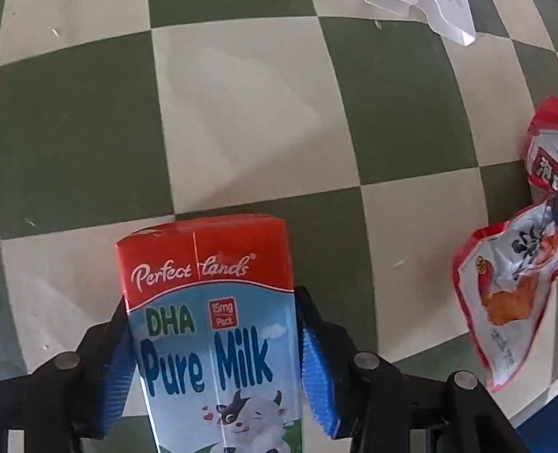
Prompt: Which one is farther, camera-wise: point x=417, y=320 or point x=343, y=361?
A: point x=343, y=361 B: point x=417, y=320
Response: B

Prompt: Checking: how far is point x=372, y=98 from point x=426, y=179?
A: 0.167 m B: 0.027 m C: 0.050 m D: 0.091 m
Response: C

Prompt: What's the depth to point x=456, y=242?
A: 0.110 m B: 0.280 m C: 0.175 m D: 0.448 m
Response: C

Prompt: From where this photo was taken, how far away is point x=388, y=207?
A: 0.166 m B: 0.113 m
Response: A

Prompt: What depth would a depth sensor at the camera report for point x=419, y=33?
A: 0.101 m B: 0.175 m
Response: B

